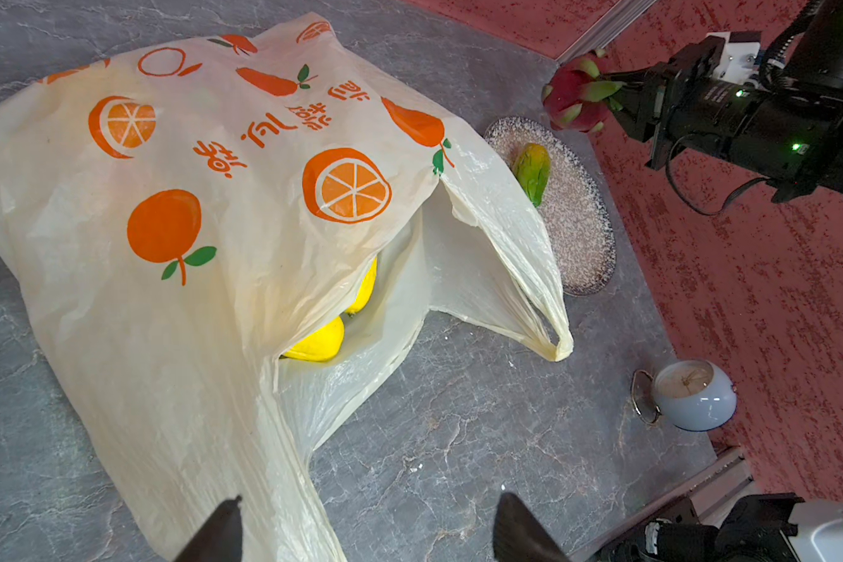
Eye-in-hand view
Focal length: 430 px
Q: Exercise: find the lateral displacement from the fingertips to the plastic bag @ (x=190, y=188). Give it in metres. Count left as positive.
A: 0.100
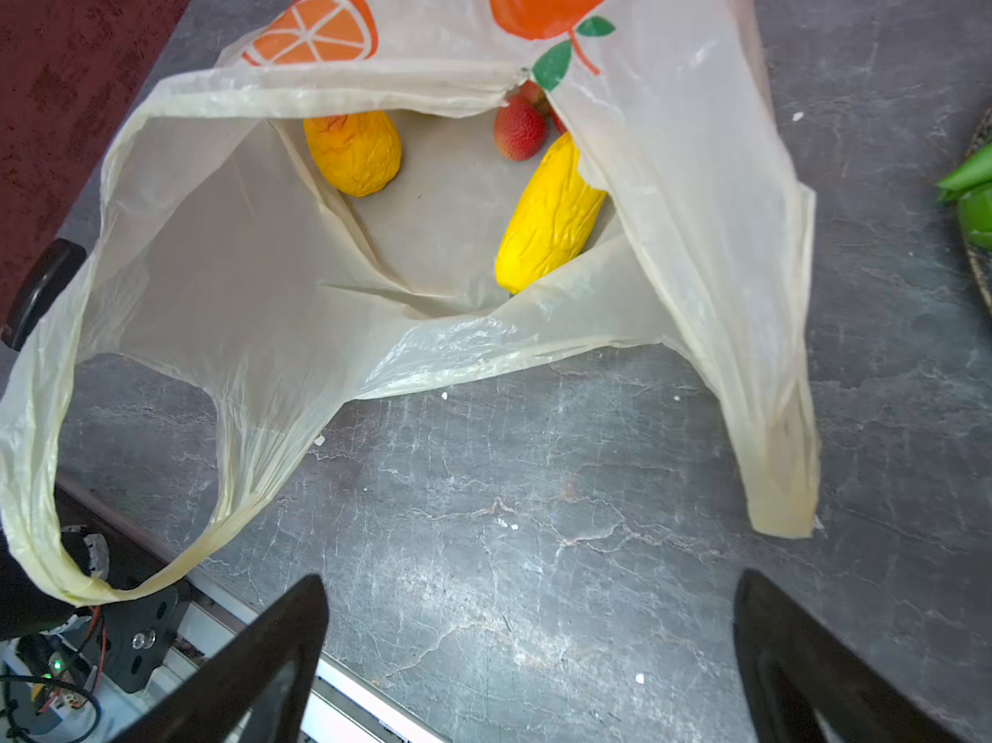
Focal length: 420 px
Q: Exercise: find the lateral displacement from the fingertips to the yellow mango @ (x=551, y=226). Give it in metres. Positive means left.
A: -0.014
